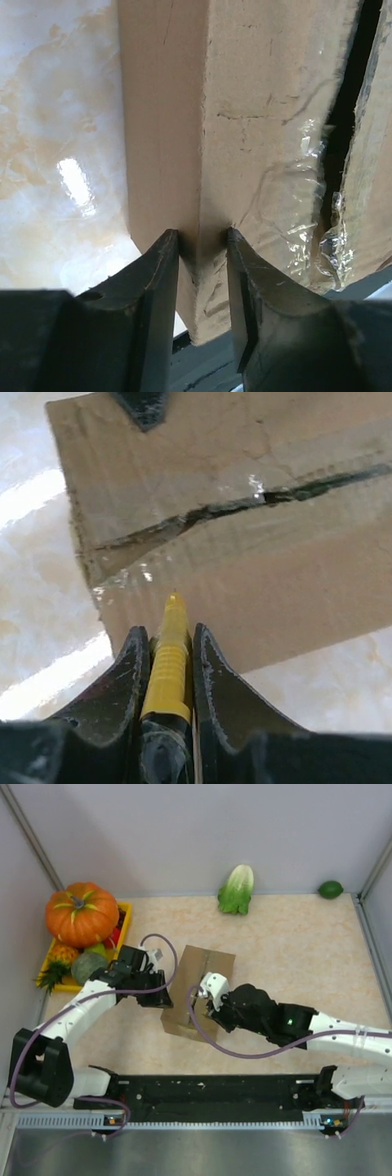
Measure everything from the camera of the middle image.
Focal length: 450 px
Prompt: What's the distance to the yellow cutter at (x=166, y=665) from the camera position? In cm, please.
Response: 10.7 cm.

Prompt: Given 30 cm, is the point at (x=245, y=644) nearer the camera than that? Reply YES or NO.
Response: YES.

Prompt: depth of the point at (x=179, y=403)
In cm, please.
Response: 24.1 cm.

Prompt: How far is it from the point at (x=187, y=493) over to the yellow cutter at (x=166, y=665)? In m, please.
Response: 0.143 m.

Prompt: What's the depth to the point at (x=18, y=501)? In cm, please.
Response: 32.8 cm.

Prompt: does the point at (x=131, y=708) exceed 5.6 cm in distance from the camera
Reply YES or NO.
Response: YES.

